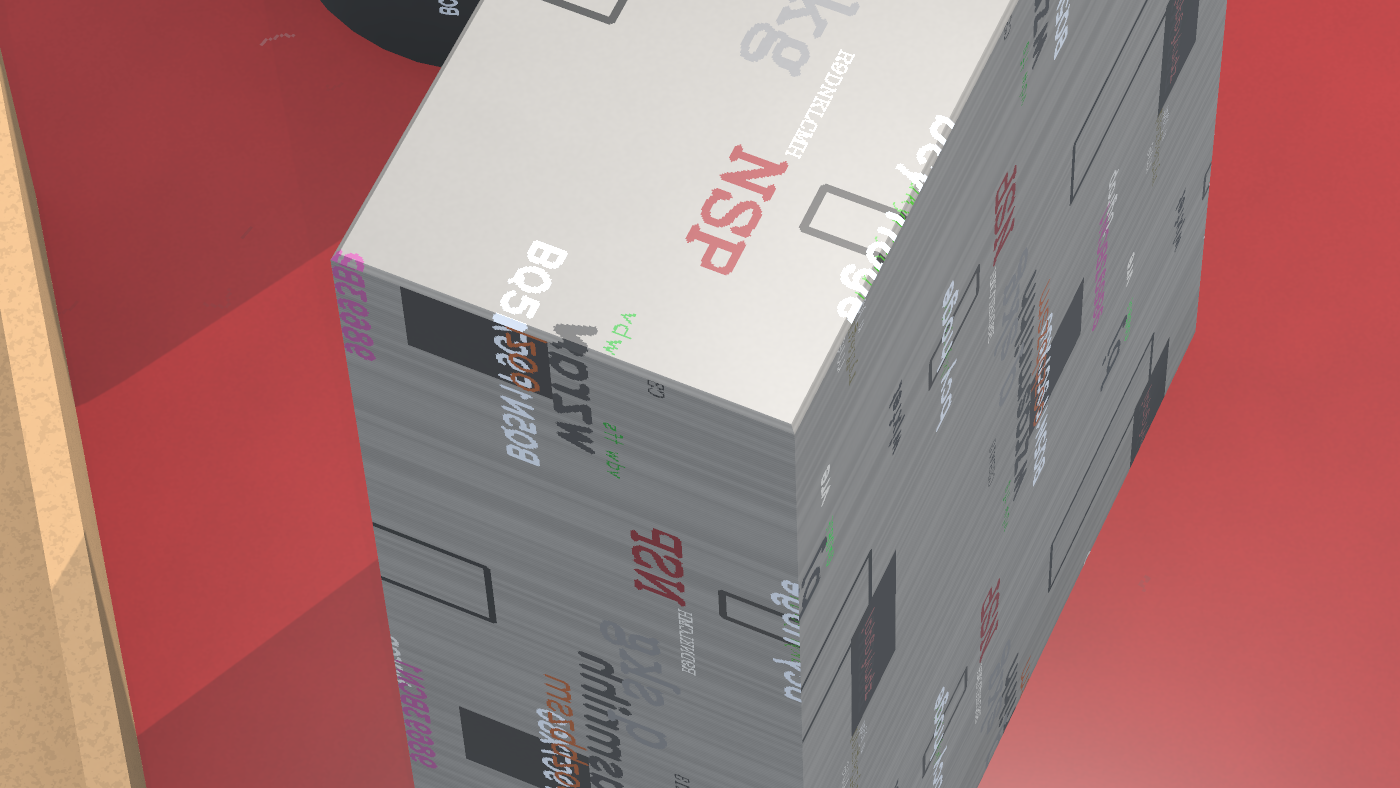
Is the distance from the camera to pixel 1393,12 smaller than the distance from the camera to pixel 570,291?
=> No
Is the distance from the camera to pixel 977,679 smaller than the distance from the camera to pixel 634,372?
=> No
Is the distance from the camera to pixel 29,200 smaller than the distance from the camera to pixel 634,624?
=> No
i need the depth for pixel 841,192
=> About 679 mm
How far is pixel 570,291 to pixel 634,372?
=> About 14 mm
